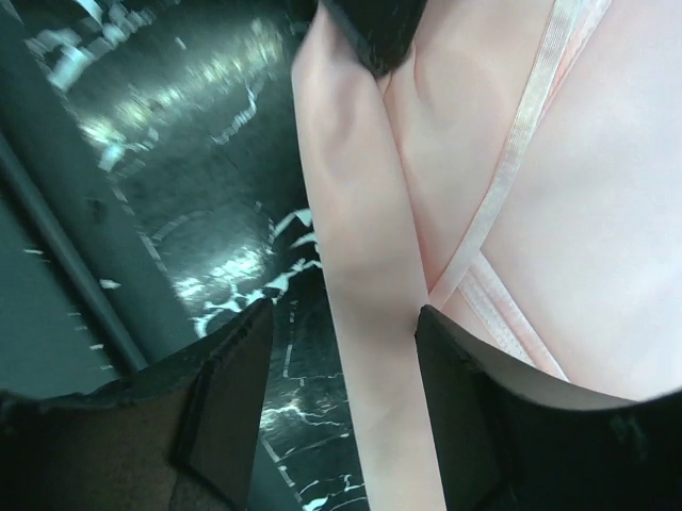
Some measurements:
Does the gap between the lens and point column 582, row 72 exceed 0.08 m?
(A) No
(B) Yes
(B) Yes
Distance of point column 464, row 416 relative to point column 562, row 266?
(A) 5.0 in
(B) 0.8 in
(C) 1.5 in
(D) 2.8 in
(A) 5.0 in
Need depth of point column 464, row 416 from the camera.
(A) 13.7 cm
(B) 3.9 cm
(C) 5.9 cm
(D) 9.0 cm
(D) 9.0 cm
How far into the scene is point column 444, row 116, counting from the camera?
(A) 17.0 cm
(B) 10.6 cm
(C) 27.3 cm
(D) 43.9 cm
(A) 17.0 cm
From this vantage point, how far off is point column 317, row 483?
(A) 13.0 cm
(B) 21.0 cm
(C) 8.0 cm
(B) 21.0 cm
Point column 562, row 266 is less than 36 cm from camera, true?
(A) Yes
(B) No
(A) Yes
